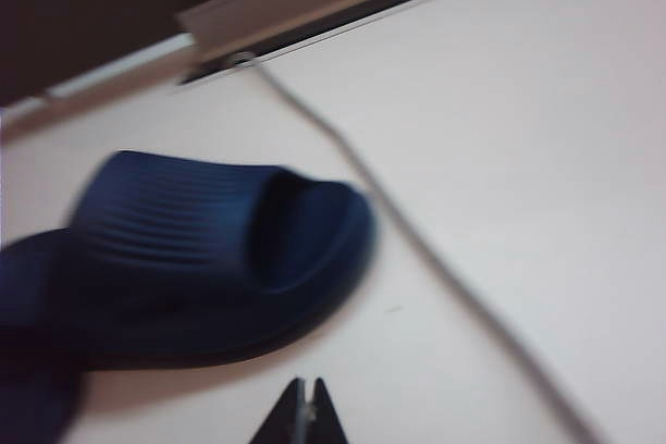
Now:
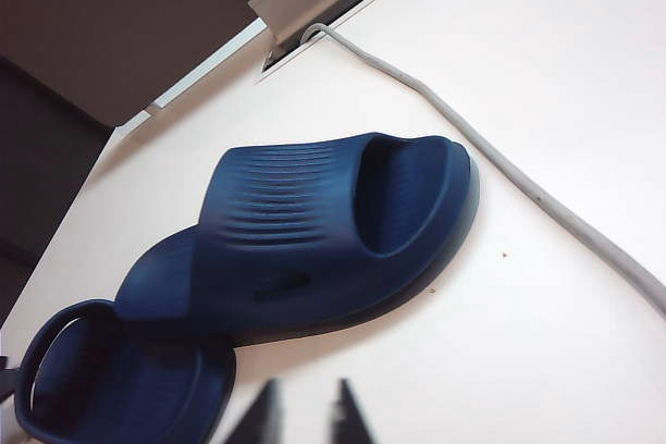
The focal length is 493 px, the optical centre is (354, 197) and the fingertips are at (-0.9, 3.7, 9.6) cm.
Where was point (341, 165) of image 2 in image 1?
[241, 192]
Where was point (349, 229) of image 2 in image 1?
[238, 257]
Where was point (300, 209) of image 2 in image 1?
[187, 228]
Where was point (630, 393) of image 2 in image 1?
out of view
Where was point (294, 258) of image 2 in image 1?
[171, 279]
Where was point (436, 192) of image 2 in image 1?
[334, 235]
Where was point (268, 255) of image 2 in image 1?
[142, 271]
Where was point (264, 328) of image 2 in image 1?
[127, 351]
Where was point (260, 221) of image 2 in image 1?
[140, 233]
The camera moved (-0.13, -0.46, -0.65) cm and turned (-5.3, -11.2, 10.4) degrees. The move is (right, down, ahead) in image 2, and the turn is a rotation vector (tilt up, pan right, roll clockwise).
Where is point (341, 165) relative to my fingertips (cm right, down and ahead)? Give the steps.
In image 1: (241, 192)
Lens distortion: small
Corrected for the turn = (241, 192) rotated by (5.3, 11.2, -10.4) degrees = (335, 158)
Parallax in y = 158 − 165 = -7 px, too small to triangulate
Depth ≈ 28.8 cm
Right of the camera = (x − centre x) × depth / focal length = (341 − 354) × 28.8 / 493 = -0.8 cm
Down from the camera = (y − centre y) × depth / focal length = (165 − 197) × 28.8 / 493 = -1.9 cm
Offset = (right, down, depth) − fingertips = (-0.8, -1.9, 28.8) − (-0.9, 3.7, 9.6) = (0.1, -5.6, 19.2) cm
Would closing now pinch that exact spot? no
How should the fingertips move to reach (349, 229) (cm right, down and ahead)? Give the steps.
In image 1: (238, 257)
Lens distortion: small
Corrected for the turn = (238, 257) rotated by (5.3, 11.2, -10.4) degrees = (345, 221)
Parallax in y = 221 − 229 = -8 px, too small to triangulate
Depth ≈ 25.8 cm
Right of the camera = (x − centre x) × depth / focal length = (349 − 354) × 25.8 / 493 = -0.3 cm
Down from the camera = (y − centre y) × depth / focal length = (229 − 197) × 25.8 / 493 = 1.7 cm
Offset = (right, down, depth) − fingertips = (-0.3, 1.7, 25.8) − (-0.9, 3.7, 9.6) = (0.6, -2.0, 16.2) cm
Would closing now pinch that exact spot? no
